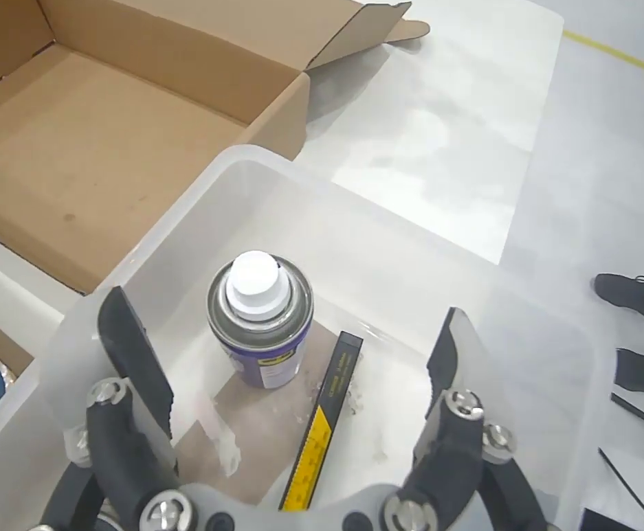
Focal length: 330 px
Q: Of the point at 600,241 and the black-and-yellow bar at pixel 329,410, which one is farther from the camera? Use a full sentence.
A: Between the black-and-yellow bar at pixel 329,410 and the point at 600,241, the greater distance from the camera belongs to the point at 600,241.
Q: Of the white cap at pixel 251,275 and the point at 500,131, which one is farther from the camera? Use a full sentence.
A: Between the point at 500,131 and the white cap at pixel 251,275, the greater distance from the camera belongs to the point at 500,131.
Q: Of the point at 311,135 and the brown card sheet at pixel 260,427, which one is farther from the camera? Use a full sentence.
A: Between the brown card sheet at pixel 260,427 and the point at 311,135, the greater distance from the camera belongs to the point at 311,135.
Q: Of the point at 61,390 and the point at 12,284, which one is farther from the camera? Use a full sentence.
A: Between the point at 12,284 and the point at 61,390, the greater distance from the camera belongs to the point at 12,284.
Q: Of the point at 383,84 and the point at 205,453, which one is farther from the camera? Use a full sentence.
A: Between the point at 205,453 and the point at 383,84, the greater distance from the camera belongs to the point at 383,84.
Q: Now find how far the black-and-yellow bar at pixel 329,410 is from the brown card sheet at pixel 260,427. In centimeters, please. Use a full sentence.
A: The real-world distance between the brown card sheet at pixel 260,427 and the black-and-yellow bar at pixel 329,410 is approximately 4.4cm.
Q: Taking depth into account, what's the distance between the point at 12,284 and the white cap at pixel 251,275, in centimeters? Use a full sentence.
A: The distance of the point at 12,284 from the white cap at pixel 251,275 is about 22.3cm.
